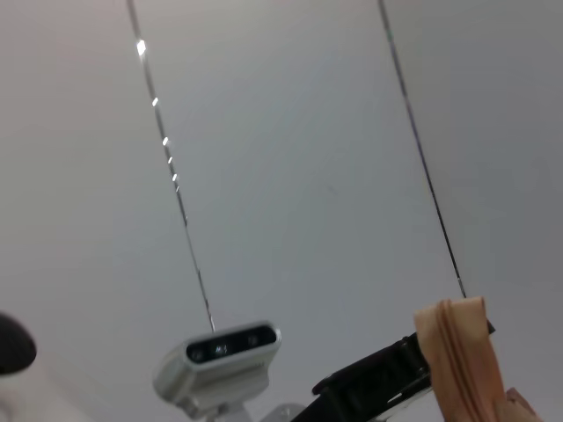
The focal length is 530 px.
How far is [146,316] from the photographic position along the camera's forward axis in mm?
790

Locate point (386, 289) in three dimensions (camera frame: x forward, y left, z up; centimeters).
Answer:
(85.3, -15.9, -12.4)

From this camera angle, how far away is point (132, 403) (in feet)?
2.533

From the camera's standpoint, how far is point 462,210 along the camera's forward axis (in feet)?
2.697

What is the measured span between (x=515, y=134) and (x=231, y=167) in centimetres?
40.8

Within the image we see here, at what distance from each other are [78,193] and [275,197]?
0.968ft

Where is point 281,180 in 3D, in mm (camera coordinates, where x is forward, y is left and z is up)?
(848, 10, 50)

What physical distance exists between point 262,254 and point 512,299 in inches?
14.40

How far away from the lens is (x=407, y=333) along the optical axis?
2.780 ft

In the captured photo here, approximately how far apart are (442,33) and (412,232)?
1.008 feet

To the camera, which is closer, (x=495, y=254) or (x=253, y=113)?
(x=495, y=254)

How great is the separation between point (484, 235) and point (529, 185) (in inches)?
5.25

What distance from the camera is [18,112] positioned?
79.5 cm

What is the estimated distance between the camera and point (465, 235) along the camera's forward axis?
0.829 meters

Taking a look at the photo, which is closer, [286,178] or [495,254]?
[495,254]

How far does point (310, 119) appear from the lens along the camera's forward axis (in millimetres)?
868

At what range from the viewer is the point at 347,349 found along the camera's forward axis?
32.73 inches

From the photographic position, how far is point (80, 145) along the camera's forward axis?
2.640 ft

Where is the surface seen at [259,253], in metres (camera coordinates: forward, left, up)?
(0.828, 0.044, -0.065)

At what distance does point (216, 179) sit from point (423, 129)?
0.348 meters
